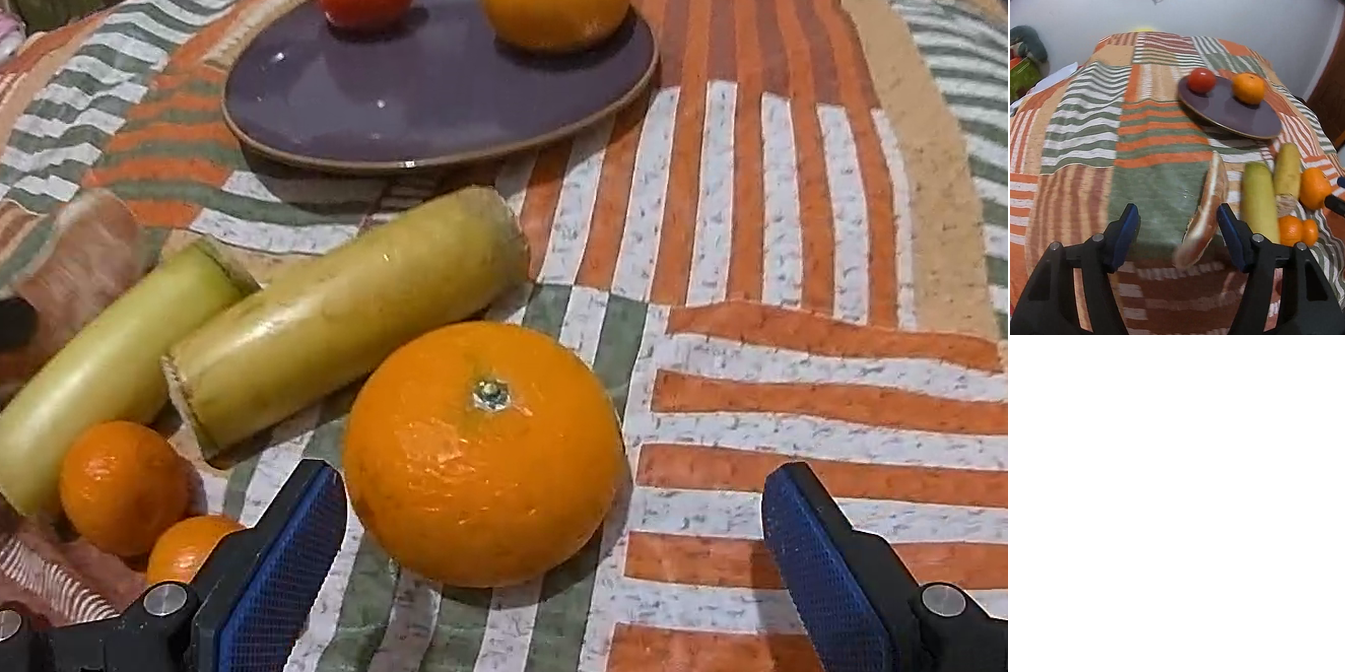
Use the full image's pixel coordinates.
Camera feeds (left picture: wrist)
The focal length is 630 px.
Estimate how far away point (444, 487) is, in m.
0.121
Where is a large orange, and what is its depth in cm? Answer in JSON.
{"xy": [484, 453], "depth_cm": 12.3}
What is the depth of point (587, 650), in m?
0.134
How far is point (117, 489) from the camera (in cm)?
12.6
